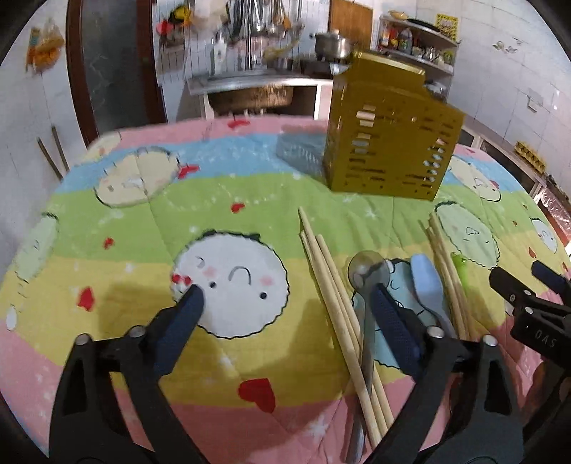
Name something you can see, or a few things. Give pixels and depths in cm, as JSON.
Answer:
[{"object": "upright yellow slotted holder", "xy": [389, 143], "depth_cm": 20.4}, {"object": "blue spoon", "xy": [427, 282], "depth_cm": 15.8}, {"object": "metal spoon", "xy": [368, 273], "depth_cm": 17.3}, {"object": "quilt", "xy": [221, 200], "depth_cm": 22.5}]

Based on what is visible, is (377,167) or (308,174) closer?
(377,167)

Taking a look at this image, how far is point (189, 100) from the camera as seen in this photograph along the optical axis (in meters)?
1.182

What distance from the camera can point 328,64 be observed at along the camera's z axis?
946mm

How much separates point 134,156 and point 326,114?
42.66 inches

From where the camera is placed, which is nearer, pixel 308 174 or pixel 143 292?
pixel 143 292

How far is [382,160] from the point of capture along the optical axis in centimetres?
21.9

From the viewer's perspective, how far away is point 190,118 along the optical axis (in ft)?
4.191

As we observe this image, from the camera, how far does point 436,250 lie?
18.9 cm

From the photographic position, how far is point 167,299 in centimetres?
14.6

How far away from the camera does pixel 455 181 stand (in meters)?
0.292

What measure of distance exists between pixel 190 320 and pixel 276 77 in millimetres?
1114

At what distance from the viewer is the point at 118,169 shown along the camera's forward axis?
261 mm

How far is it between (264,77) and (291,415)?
1.122 meters

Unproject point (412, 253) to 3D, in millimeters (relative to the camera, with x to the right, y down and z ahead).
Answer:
(123, 25, 188)

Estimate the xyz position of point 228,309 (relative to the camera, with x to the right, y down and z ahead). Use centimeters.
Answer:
(-4.1, 5.9, 14.7)

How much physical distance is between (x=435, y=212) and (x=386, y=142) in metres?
0.111

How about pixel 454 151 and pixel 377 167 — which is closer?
pixel 377 167
